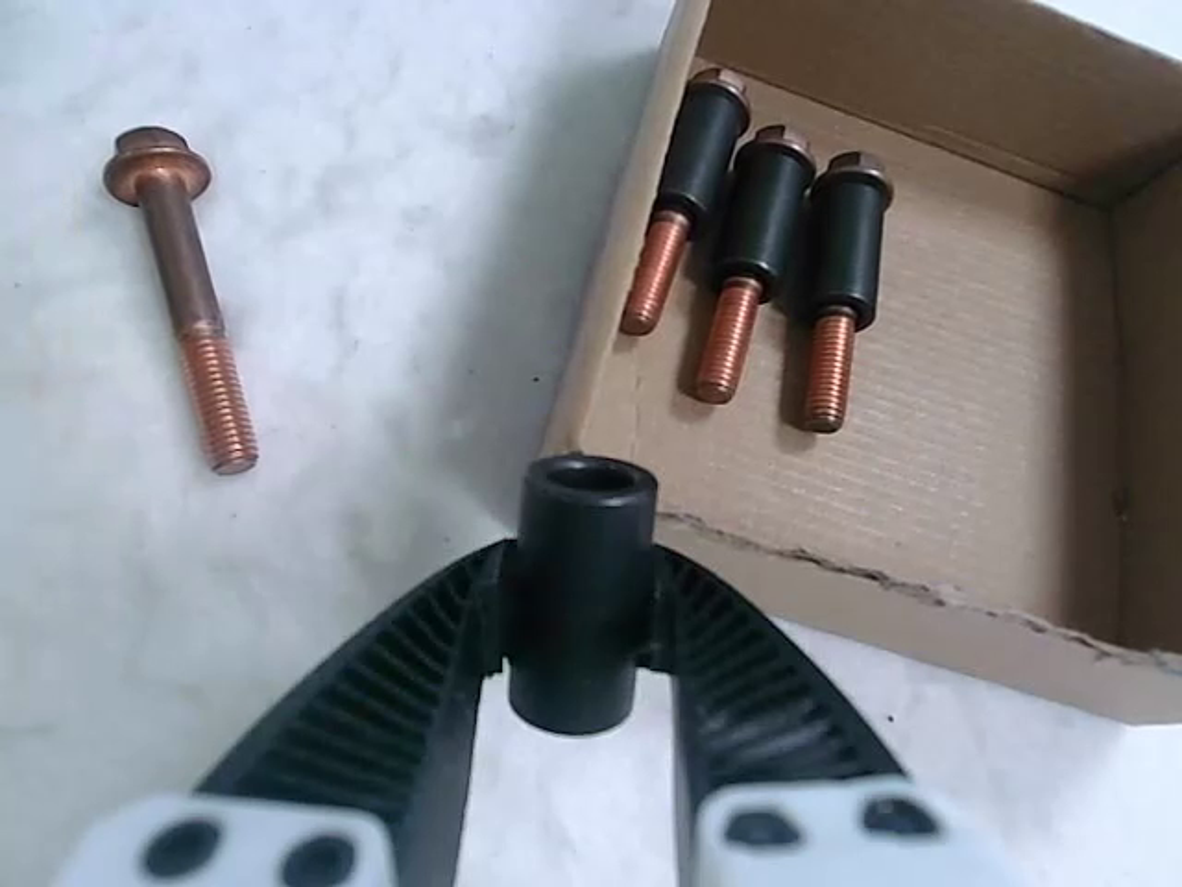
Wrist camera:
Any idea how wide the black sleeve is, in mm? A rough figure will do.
21
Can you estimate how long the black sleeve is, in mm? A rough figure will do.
42
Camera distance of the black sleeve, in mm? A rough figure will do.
115
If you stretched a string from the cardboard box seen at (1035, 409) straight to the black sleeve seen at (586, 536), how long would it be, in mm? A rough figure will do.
153
